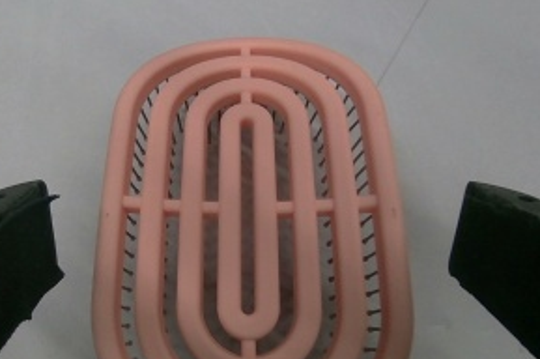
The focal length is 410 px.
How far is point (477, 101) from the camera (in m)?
0.15
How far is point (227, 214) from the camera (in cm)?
10.2
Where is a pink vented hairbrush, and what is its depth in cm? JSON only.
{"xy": [253, 288], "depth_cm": 9.9}
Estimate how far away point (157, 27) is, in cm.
16.3
